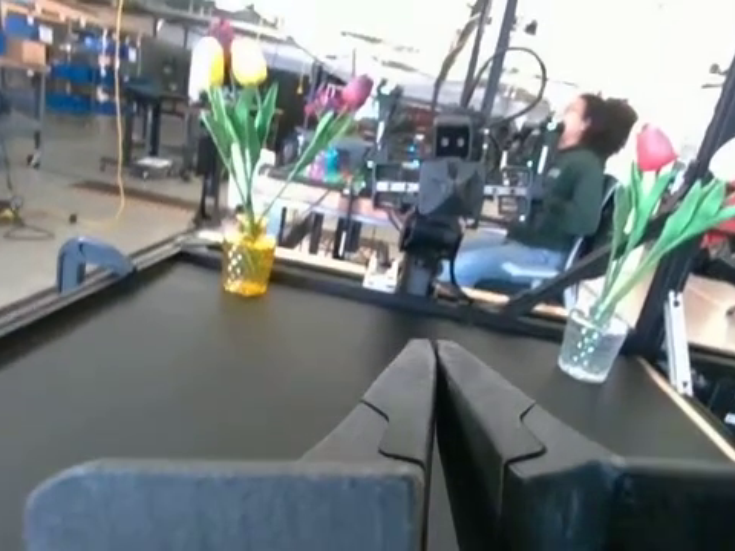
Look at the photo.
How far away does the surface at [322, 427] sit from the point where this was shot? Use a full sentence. In camera coordinates, the surface at [322, 427] has a depth of 422 mm.
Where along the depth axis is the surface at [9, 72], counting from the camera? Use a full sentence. The surface at [9, 72] lies at roughly 4100 mm from the camera.
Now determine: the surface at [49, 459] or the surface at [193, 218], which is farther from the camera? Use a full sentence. Measured from the camera, the farther of the surface at [49, 459] and the surface at [193, 218] is the surface at [193, 218].
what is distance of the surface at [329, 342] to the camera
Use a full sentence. Looking through the camera, the surface at [329, 342] is about 590 mm away.
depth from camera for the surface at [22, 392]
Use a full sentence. From where the picture was taken, the surface at [22, 392] is about 395 mm away.
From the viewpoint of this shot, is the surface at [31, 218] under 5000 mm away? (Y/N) Y.
